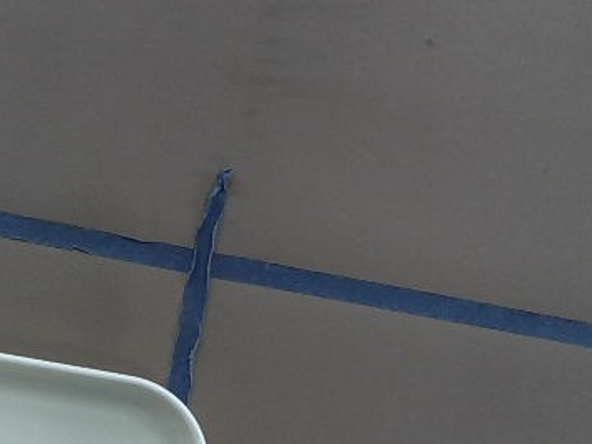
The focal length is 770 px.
Check whether the distance from the camera to the surface at (83, 250) is below 100 mm.
no
In this picture, how far from the camera is the surface at (242, 22)? Answer in millimetres.
roughly 326 mm
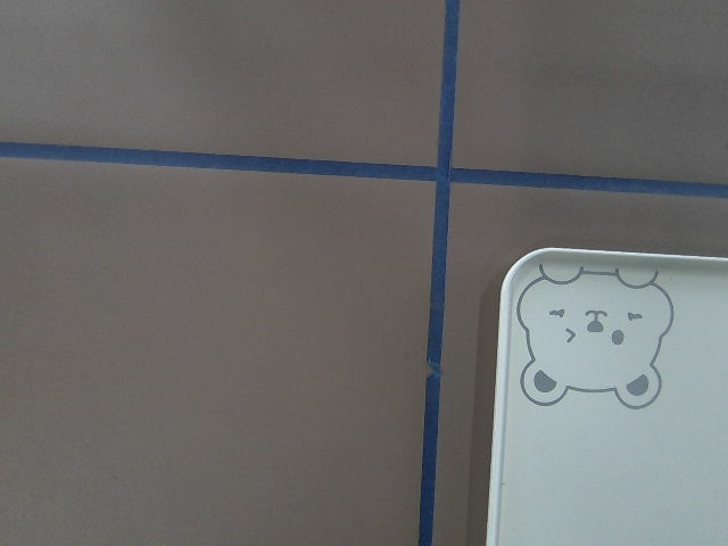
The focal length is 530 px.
Check whether the distance from the camera to the surface at (575, 209) is below 530 mm.
yes
In this picture, how far from the camera is the surface at (190, 383)? Answer in millimetres.
roughly 363 mm
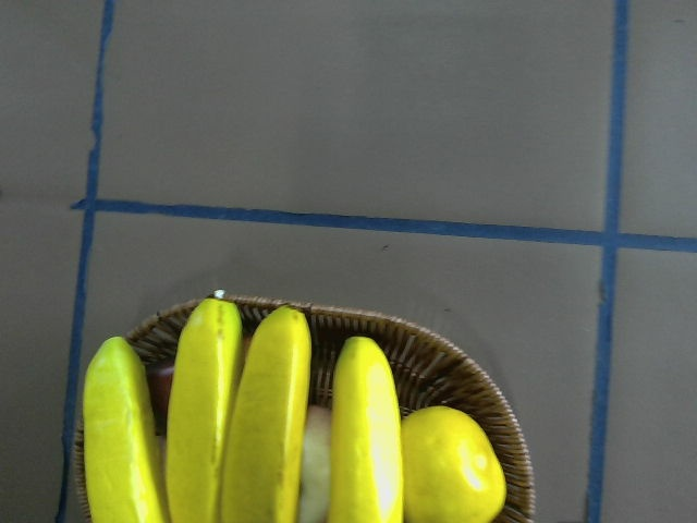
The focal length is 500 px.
Check whether the distance from the camera to the surface at (242, 255) is below 200 mm.
no
In this picture, how far from the camera is the surface at (233, 326)? Answer in millimetres.
roughly 315 mm
